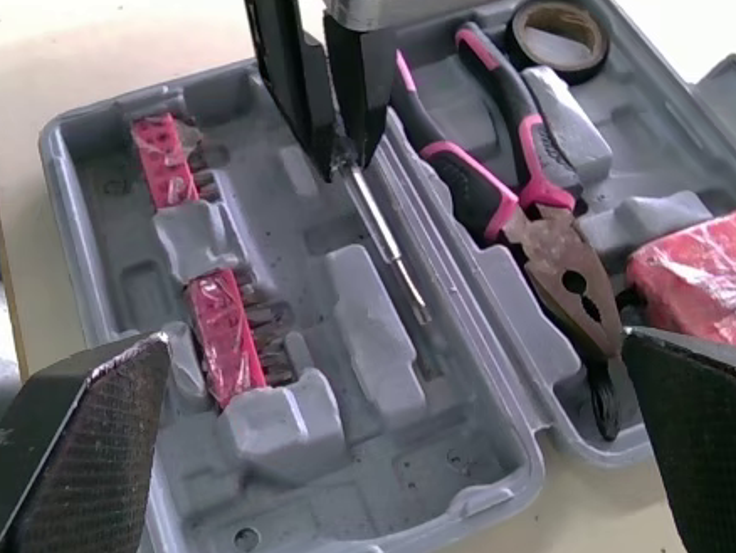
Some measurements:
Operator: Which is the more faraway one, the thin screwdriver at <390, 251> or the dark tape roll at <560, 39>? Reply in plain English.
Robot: The dark tape roll sits farther back.
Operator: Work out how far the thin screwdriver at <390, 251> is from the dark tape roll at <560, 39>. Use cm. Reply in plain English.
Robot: That's roughly 13.7 cm.
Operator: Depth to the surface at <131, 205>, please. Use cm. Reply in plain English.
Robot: The depth is 25.2 cm.
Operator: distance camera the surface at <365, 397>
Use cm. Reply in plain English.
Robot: It's about 21.2 cm away.
